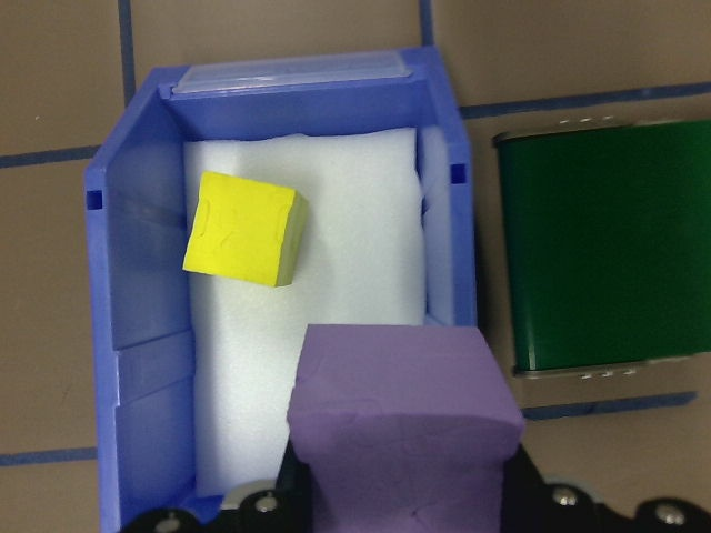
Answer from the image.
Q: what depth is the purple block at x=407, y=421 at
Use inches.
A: 5.1 inches.
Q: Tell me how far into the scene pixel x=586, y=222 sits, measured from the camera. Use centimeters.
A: 33.3 centimeters.
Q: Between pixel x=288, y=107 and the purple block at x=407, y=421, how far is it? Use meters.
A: 0.277 meters.
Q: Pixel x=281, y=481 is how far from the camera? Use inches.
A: 4.7 inches.
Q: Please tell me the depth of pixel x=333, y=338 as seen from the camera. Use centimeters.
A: 16.9 centimeters.
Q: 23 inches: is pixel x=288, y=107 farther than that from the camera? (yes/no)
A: No.
